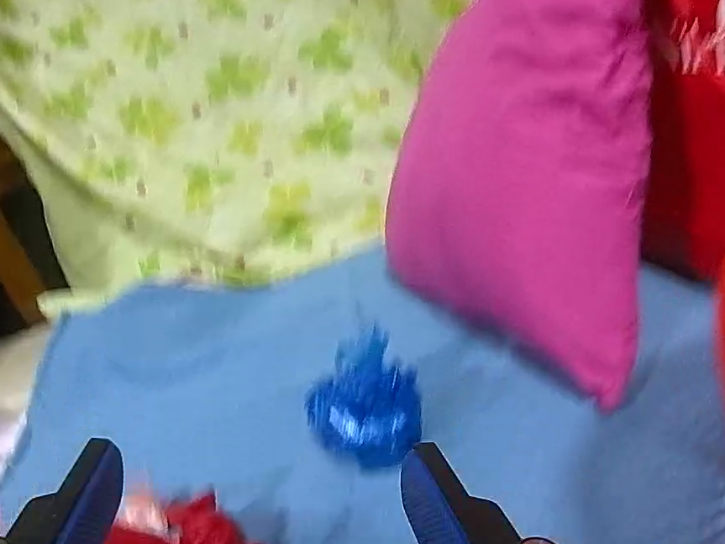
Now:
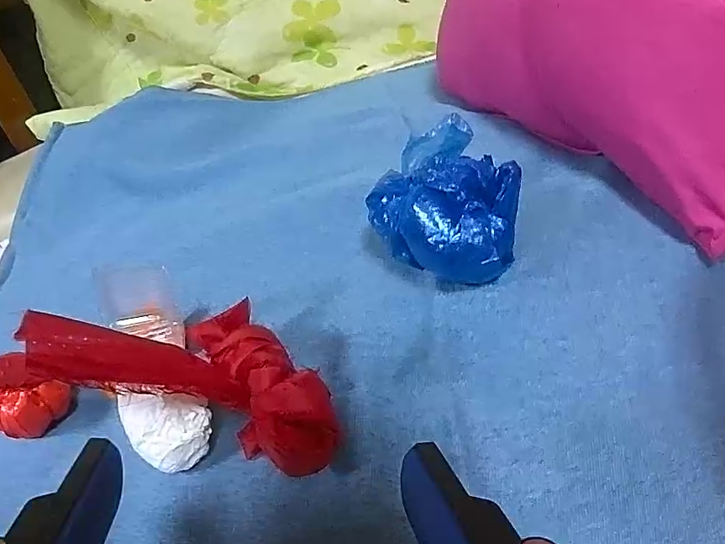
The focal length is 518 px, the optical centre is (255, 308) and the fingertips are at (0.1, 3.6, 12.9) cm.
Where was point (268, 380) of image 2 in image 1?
out of view
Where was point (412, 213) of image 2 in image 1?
[328, 419]
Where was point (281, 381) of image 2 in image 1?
out of view
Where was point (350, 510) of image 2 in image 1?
out of view
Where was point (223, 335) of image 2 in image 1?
[193, 517]
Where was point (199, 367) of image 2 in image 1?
out of view
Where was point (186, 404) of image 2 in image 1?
out of view
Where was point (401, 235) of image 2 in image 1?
[325, 434]
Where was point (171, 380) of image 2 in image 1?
out of view
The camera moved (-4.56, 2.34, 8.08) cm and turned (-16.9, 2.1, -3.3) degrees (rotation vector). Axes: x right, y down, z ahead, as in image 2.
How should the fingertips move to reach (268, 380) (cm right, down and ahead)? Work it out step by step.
Same point in image 1: out of view, so can't triangulate
Estimated depth ≈ 23.0 cm
Right of the camera = (x - centre x) · depth / focal length = (268 - 255) · 23.0 / 518 = 0.6 cm
Down from the camera = (y - centre y) · depth / focal length = (380 - 308) · 23.0 / 518 = 3.2 cm
From the fingertips = (right, down, depth) - fingertips = (0.6, 3.2, 23.0) - (0.1, 3.6, 12.9) = (0.5, -0.4, 10.1) cm
Between the fingers? no
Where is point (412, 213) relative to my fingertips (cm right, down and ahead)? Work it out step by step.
Same point in image 1: (328, 419)
Lens distortion: small
Without the rotation = (328, 419) rotated by (16.9, -2.1, 3.3) degrees = (305, 268)
Disparity in x = 305 - 412 = -107 px
Pixels from centre = 305 - 255 = 50 px
Depth = (focal length · move right - pixels from centre · move ahead) / disparity = (518 · (-4.56) - 50 · 8.08) / (-107) = (-2362.08 - 404) / (-107) = -2766.08 / (-107) = 25.9 cm
Right of the camera ≈ 8.2 cm
Down from the camera ≈ -5.0 cm
From the fingertips = (right, down, depth) - fingertips = (8.2, -5.0, 25.9) - (0.1, 3.6, 12.9) = (8.1, -8.6, 13.0) cm
Between the fingers? no
